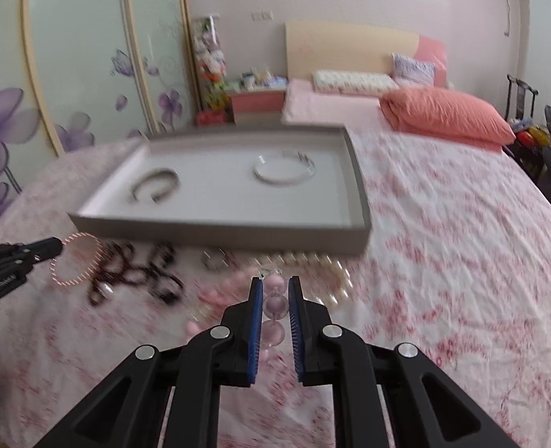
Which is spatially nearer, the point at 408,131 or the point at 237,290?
the point at 237,290

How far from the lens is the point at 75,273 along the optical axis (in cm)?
19.4

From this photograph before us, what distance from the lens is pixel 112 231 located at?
8.48 inches

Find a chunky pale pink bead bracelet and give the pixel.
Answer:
(275,305)

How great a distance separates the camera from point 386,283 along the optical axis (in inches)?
6.78

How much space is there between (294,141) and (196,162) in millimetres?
141

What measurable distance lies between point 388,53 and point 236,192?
216.6 cm

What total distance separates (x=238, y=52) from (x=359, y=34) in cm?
106.2

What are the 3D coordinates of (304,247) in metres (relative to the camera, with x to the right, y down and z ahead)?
(0.023, 0.019, 0.191)

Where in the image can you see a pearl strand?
(316, 261)

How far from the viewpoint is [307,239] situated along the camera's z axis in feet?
0.60

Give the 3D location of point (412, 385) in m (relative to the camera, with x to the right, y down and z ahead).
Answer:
(0.035, 0.042, 0.046)

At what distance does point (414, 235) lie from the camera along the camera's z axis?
0.673 feet

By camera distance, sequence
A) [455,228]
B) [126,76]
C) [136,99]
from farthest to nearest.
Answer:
[136,99]
[126,76]
[455,228]

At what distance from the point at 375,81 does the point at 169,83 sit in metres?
1.57

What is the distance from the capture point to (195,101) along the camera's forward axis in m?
2.03

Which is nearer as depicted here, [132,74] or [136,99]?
[132,74]

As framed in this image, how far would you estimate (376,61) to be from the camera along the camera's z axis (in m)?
1.63

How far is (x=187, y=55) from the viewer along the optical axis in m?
1.72
